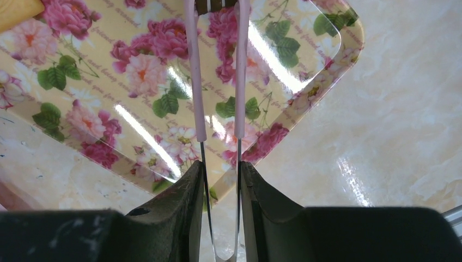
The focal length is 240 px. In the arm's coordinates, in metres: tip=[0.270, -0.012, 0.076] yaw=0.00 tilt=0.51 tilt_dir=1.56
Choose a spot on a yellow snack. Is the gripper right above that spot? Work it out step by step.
Yellow snack: pixel (21, 13)
Going straight down, the gripper lands at: (225, 132)
Gap right in the image ~ -0.135 m
Gap up in the image ~ 0.089 m
Image right, in the arm's axes = (cos(yaw), sin(yaw)) = (cos(0.00), sin(0.00)) = (1.000, 0.000)
Image up, in the arm's axes = (-sin(yaw), cos(yaw)) = (0.000, 1.000)
Move = gap right * image right + gap up * image up = -0.135 * (1.000, 0.000) + 0.089 * (0.000, 1.000) = (-0.135, 0.089) m
Target = tip + move = (0.270, -0.012) + (-0.135, 0.089) = (0.135, 0.077) m
Distance to move = sqrt((-0.135)**2 + 0.089**2) = 0.162 m
Lined up (within 0.02 m)? 0.162 >= 0.02, so no
